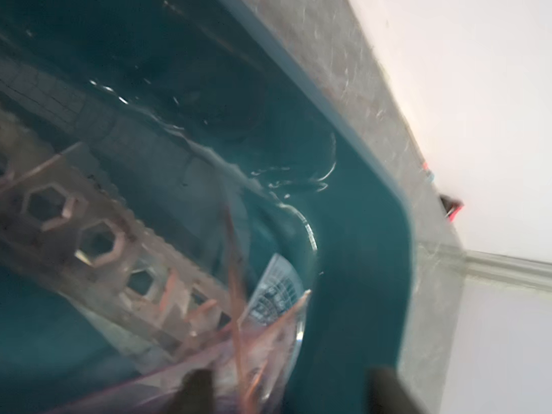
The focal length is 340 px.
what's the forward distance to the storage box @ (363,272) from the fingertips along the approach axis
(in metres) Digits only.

0.094

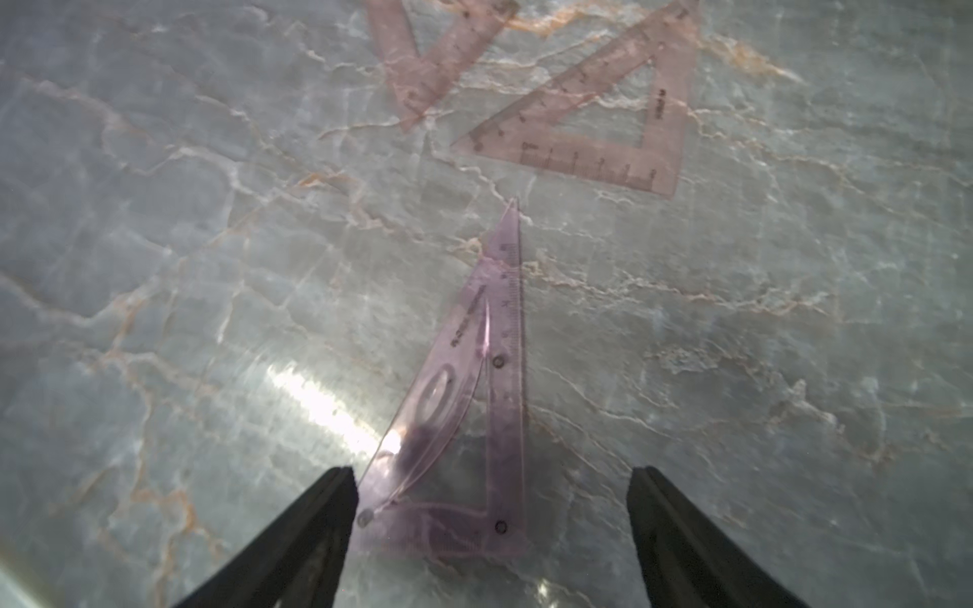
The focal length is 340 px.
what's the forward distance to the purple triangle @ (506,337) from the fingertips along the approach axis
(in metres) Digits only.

0.043

